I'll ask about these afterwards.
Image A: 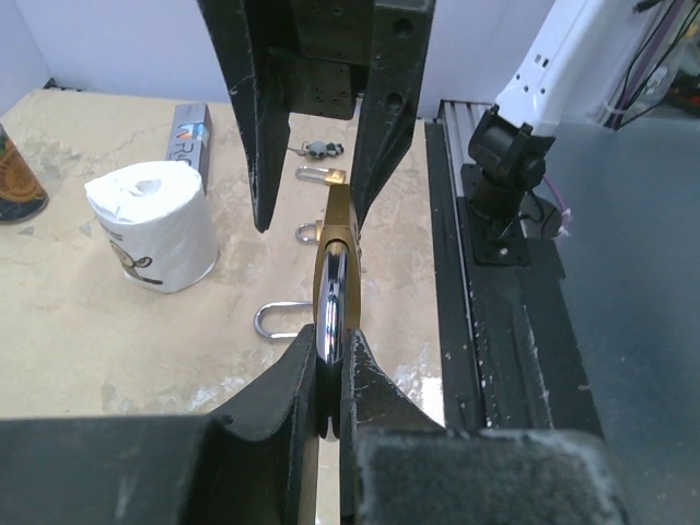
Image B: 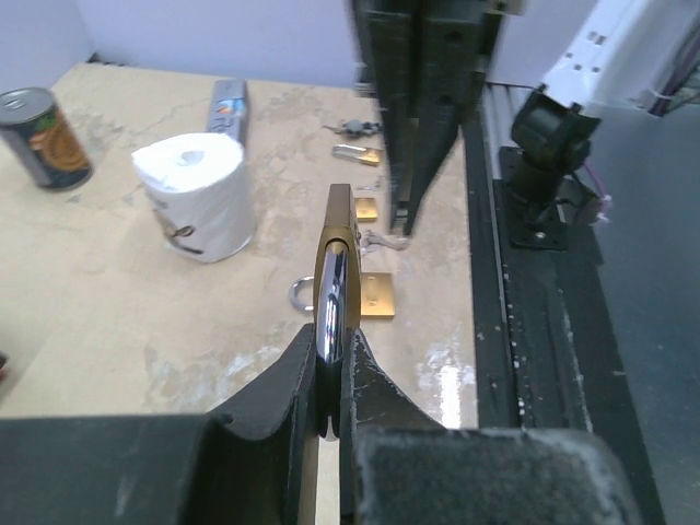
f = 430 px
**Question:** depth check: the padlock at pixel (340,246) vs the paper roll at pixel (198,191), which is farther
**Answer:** the paper roll

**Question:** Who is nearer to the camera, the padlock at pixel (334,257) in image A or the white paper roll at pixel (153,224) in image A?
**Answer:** the padlock

